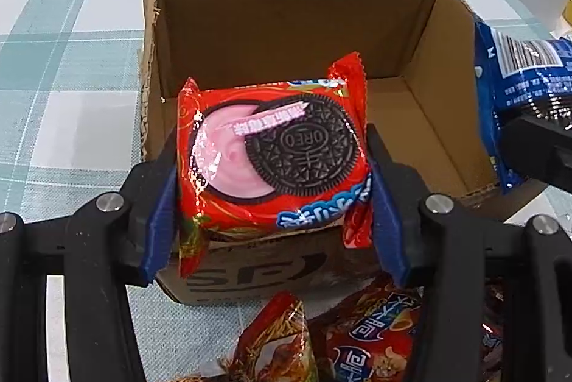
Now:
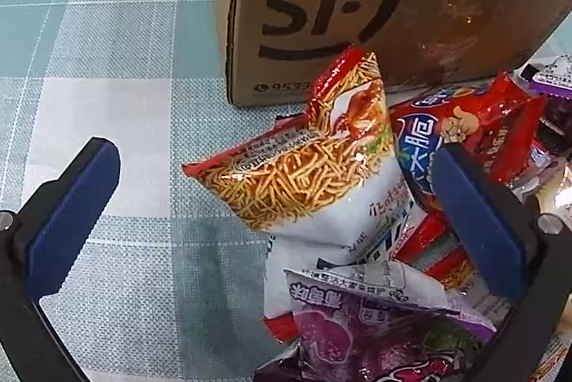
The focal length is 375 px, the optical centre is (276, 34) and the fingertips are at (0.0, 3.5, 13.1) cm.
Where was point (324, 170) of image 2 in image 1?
out of view
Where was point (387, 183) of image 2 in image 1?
out of view
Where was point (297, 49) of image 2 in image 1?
[226, 289]
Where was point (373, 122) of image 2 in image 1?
[292, 378]
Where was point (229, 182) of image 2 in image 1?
out of view
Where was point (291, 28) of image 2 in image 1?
[215, 283]
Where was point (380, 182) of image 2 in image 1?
out of view
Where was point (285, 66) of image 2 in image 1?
[219, 293]
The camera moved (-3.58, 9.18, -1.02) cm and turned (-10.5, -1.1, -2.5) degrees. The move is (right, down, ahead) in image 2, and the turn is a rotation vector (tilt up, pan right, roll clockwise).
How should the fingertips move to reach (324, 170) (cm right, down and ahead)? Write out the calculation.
Same point in image 1: out of view, so can't triangulate
Depth by eye ≈ 13.6 cm
Right of the camera ≈ 1.9 cm
Down from the camera ≈ 5.2 cm
Offset = (right, down, depth) − fingertips = (1.9, 5.2, 13.6) − (0.0, 3.5, 13.1) = (1.9, 1.7, 0.5) cm
Is that point where the fingertips would close? maybe
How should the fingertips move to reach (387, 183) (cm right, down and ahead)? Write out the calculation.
Same point in image 1: out of view, so can't triangulate
Depth by eye ≈ 13.9 cm
Right of the camera ≈ 4.5 cm
Down from the camera ≈ 6.1 cm
Offset = (right, down, depth) − fingertips = (4.5, 6.1, 13.9) − (0.0, 3.5, 13.1) = (4.5, 2.6, 0.8) cm
Is that point where the fingertips would close? no
